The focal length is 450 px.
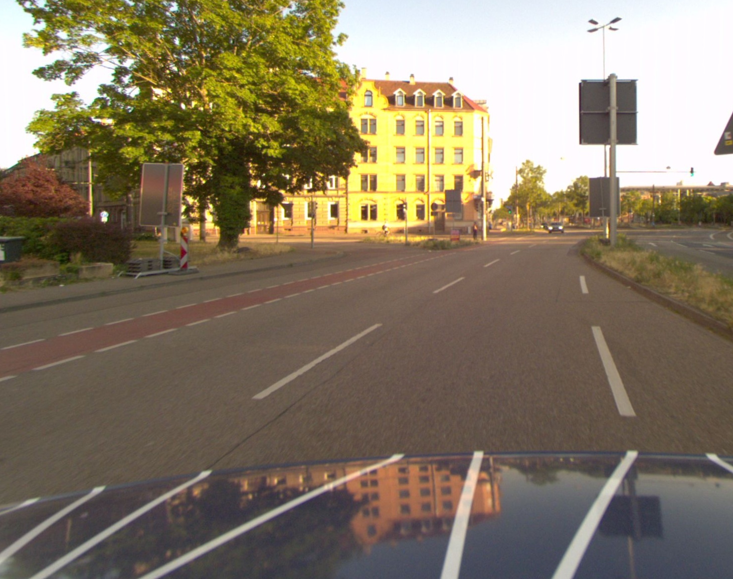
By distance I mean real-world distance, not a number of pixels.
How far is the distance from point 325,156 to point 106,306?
14103 millimetres

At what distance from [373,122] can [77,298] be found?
46034 millimetres

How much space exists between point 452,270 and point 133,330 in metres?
9.66

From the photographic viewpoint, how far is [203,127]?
20.0m

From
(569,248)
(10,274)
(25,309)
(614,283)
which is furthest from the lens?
(569,248)

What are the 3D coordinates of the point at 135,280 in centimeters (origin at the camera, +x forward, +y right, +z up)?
(1562, -642, 42)

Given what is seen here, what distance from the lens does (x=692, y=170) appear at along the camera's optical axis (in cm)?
3376

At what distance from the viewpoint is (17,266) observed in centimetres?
1591

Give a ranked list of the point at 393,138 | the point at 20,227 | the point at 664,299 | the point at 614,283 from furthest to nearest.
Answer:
the point at 393,138
the point at 20,227
the point at 614,283
the point at 664,299

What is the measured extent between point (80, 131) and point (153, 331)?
16206 millimetres

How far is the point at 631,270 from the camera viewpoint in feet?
34.7

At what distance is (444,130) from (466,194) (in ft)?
27.2

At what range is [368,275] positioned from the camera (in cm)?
1550

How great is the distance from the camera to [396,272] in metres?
15.8

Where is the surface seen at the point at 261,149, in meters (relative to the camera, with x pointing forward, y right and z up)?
(22.32, -4.55, 6.56)

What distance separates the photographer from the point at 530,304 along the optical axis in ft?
28.2

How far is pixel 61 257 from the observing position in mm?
16601

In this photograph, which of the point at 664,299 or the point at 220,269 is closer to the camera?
the point at 664,299

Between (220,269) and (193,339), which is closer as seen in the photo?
(193,339)

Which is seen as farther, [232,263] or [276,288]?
[232,263]

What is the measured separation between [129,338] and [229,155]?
15822 mm

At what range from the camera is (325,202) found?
183 feet

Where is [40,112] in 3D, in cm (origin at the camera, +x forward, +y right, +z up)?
(2176, -1283, 747)
